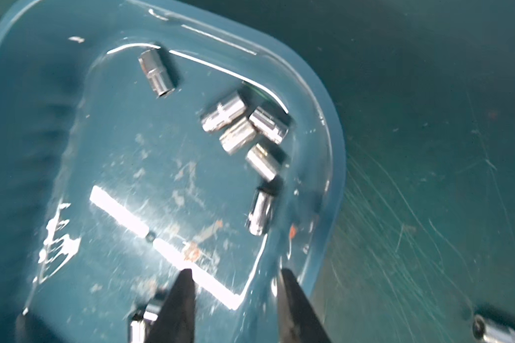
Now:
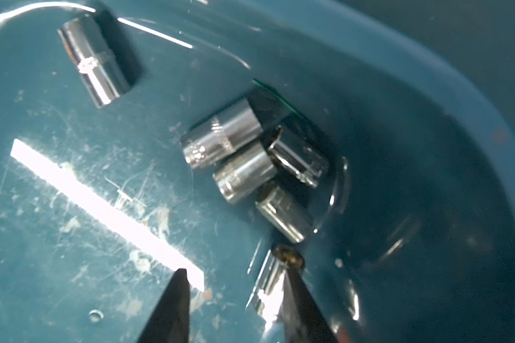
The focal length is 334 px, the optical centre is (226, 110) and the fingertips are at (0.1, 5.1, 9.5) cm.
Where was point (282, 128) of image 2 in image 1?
[258, 108]
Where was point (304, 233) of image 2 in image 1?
[275, 172]
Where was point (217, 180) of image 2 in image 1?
[221, 141]
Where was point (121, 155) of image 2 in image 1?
[169, 129]
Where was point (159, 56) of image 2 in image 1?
[190, 70]
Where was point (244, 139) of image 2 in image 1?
[235, 115]
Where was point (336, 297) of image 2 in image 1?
[294, 215]
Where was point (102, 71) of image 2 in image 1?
[159, 78]
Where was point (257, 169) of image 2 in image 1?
[244, 133]
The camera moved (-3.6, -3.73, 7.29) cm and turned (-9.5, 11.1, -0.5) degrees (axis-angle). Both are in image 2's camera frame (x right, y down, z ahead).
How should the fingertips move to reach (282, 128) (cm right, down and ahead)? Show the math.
In image 1: (258, 108)
Lens distortion: small
With the camera's turn undone = (258, 108) rotated by (9.5, -11.1, 0.5) degrees = (193, 52)
Parallax in x = 193 - 282 = -89 px
Pixels from centre = 193 - 226 = -33 px
Depth = (focal length × move right - pixels from centre × move ahead) / parallax = (334 × (-3.6) - (-33) × 7.29) / (-89) = (-1202.4 - (-240.57)) / (-89) = -961.83 / (-89) = 10.8 cm
Right of the camera = (x - centre x) × depth / focal length = (282 - 226) × 10.8 / 334 = 1.8 cm
Down from the camera = (y - centre y) × depth / focal length = (128 - 110) × 10.8 / 334 = 0.6 cm
Offset = (right, down, depth) - fingertips = (1.8, 0.6, 10.8) - (0.1, 5.1, 9.5) = (1.7, -4.5, 1.3) cm
Is that point where the fingertips would close? no
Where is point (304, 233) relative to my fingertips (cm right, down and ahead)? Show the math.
In image 1: (275, 172)
Lens distortion: small
With the camera's turn undone = (275, 172) rotated by (9.5, -11.1, 0.5) degrees = (209, 116)
Parallax in y = 116 - 233 = -117 px
Pixels from centre = 116 - 110 = 6 px
Depth = (focal length × move down - pixels from centre × move ahead) / parallax = (334 × (-3.73) - 6 × 7.29) / (-117) = (-1245.82 - 43.74) / (-117) = -1289.56 / (-117) = 11.0 cm
Right of the camera ≈ 2.6 cm
Down from the camera ≈ 3.8 cm
Offset = (right, down, depth) - fingertips = (2.6, 3.8, 11.0) - (0.1, 5.1, 9.5) = (2.5, -1.3, 1.5) cm
Is that point where the fingertips would close? no
